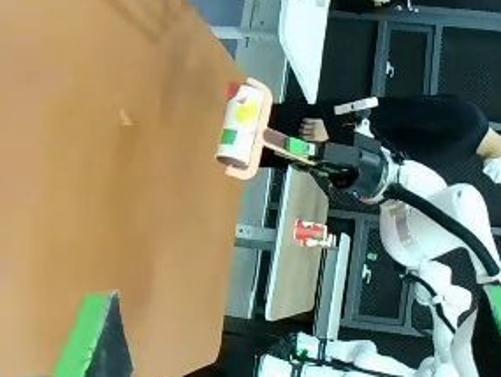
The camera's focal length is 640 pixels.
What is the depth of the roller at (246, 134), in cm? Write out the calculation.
Physical span ~ 13.1 cm
Opposite edges: (238, 178), (257, 81)
Span in the image = sqrt((257 - 238)**2 + (178 - 81)**2) = 99 px
Depth = focal length * physical span / span in the image = 640 * 13.1 / 99 = 84.7 cm
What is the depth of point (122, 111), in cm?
75.9
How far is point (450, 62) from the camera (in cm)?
360.4
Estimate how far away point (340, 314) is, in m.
3.013
